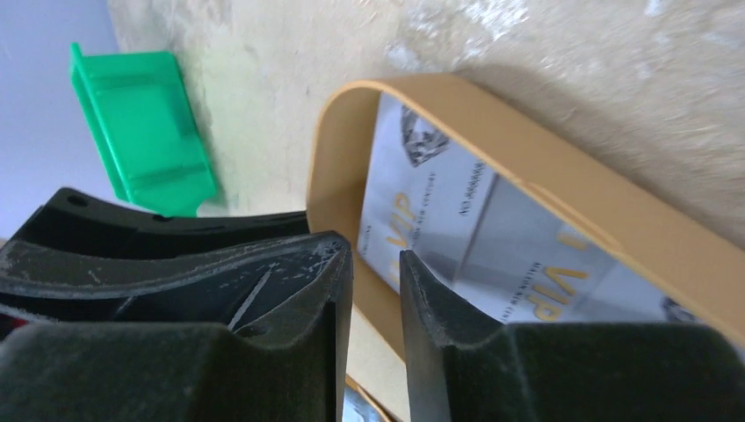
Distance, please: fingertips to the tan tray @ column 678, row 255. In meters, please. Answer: 0.095 m
